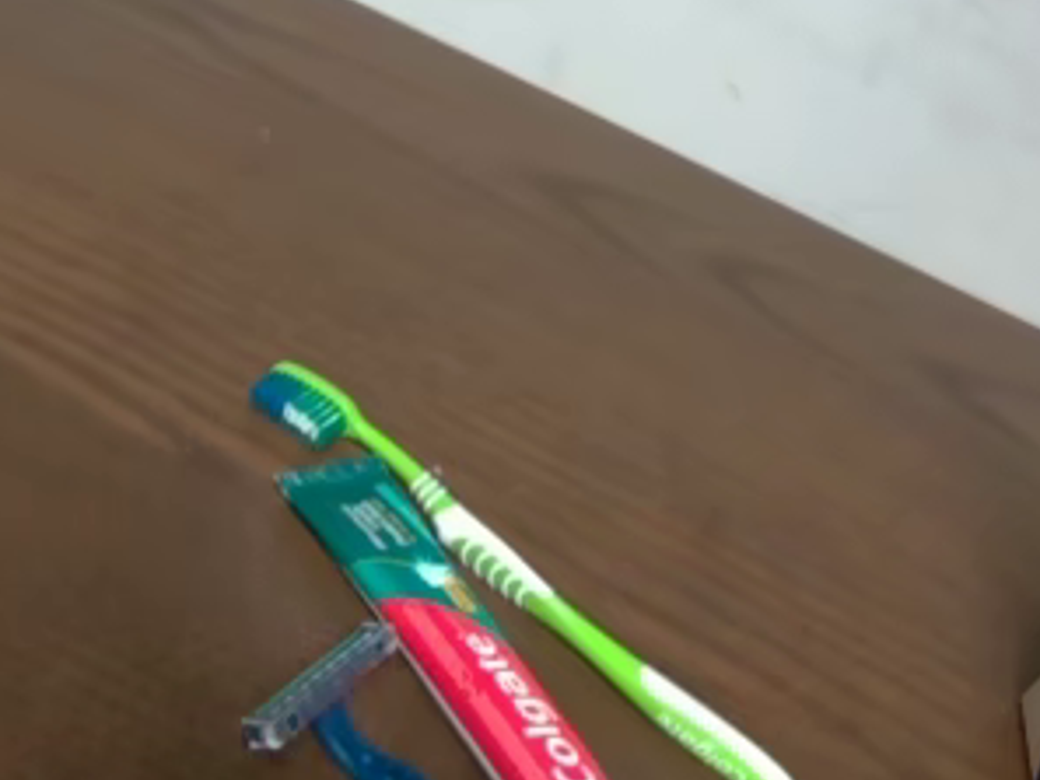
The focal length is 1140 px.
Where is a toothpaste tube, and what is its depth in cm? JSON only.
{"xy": [344, 494], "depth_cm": 30.8}
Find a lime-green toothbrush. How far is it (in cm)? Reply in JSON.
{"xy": [299, 393], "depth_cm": 33.7}
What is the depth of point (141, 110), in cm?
43.9
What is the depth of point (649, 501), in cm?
37.3
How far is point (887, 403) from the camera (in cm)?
48.1
